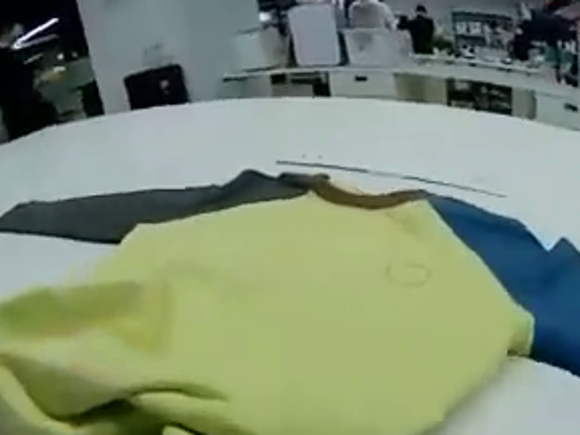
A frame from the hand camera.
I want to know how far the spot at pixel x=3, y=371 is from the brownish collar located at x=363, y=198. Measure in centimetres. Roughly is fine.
That's roughly 32 cm.
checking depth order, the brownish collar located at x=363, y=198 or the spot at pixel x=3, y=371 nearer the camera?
Pretty sure it's the spot at pixel x=3, y=371.
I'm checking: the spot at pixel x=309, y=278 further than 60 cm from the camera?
no
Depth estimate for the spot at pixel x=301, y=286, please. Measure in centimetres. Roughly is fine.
Somewhere near 27 cm.
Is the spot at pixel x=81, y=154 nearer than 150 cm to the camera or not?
yes
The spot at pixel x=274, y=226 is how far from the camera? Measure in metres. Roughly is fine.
Looks like 0.36 m.
